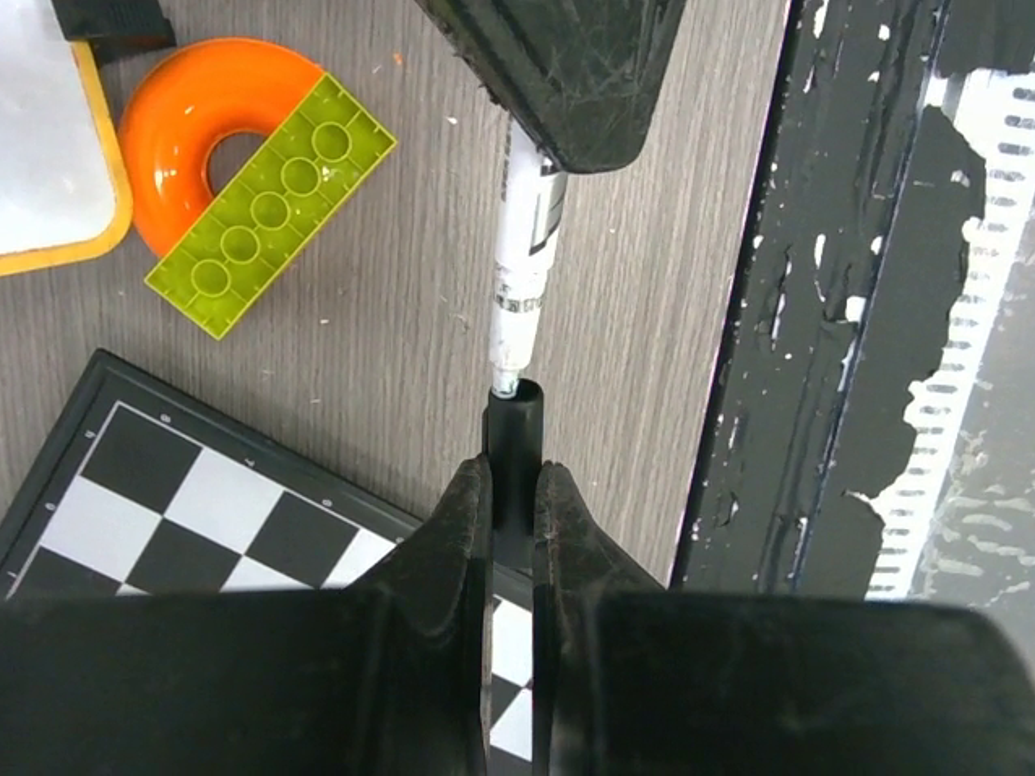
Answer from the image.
As far as I can tell, the green brick at (328,143) is 0.242m from the camera.
The length of the green brick at (328,143) is about 0.096m.
